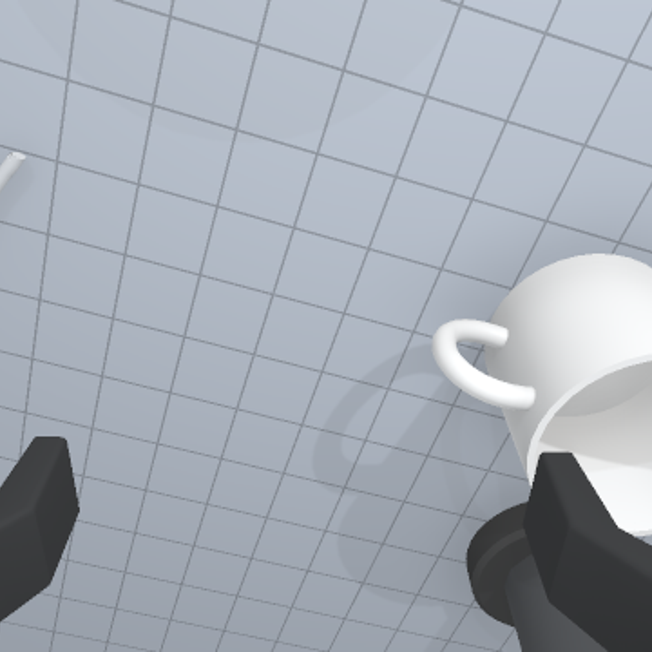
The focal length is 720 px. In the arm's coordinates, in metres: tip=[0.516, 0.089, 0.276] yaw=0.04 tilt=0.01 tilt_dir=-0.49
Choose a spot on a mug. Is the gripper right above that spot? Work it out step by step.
Mug: at (632, 417)
Spot straight below the gripper: (306, 164)
Offset right in the picture ≈ 0.160 m
Offset up in the picture ≈ -0.117 m
Picture right, in the arm's axes = (cos(yaw), sin(yaw)) = (cos(0.04), sin(0.04)) = (0.999, 0.040)
Picture up, in the arm's axes = (-sin(yaw), cos(yaw)) = (-0.040, 0.999)
Move = offset right × picture right + offset up × picture up = 0.160 × (0.999, 0.040) + (-0.117) × (-0.040, 0.999) = (0.165, -0.110) m
Target = tip + move = (0.516, 0.089) + (0.165, -0.110) = (0.681, -0.021) m
Length of the move = √(0.165² + (-0.110)²) = 0.198 m
Lined up (within 0.02 m)? 0.198 ≥ 0.02, so no
